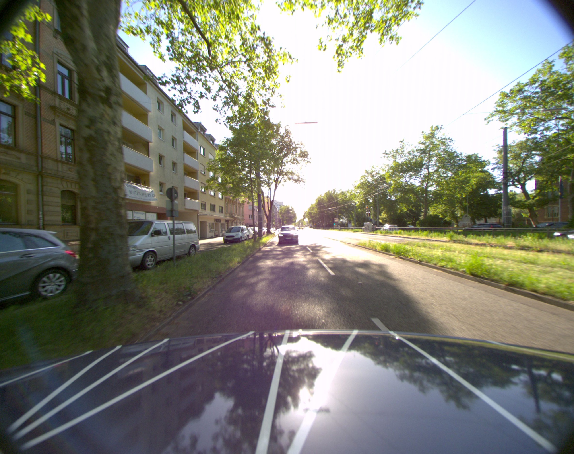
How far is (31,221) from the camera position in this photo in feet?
33.6

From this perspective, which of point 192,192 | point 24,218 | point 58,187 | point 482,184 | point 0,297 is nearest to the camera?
point 0,297

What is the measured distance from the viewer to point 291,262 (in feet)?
31.1

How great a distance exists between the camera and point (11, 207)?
1019cm

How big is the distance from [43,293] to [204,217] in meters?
27.6

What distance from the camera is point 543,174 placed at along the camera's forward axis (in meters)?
40.7

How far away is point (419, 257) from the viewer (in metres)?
7.86

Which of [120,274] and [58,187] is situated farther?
[58,187]

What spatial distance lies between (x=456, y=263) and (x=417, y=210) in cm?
8427

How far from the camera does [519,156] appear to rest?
43663 mm

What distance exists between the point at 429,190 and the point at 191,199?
126 ft

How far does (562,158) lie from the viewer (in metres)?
17.6

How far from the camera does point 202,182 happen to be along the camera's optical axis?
30.1 m

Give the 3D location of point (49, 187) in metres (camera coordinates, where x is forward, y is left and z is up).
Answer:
(10.85, 12.86, 2.23)

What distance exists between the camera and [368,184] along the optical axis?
53.9 meters

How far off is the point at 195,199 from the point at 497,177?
197 feet

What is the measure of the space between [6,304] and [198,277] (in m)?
3.28

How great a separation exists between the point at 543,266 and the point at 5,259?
46.6 feet

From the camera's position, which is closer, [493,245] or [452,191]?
[493,245]

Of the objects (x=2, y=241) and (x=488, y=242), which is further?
(x=488, y=242)

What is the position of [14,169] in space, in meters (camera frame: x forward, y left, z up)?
(9.51, 12.90, 2.82)

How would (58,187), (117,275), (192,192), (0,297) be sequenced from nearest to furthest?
(117,275) → (0,297) → (58,187) → (192,192)

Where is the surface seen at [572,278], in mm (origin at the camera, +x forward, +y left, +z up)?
(5136, -7241, -1248)
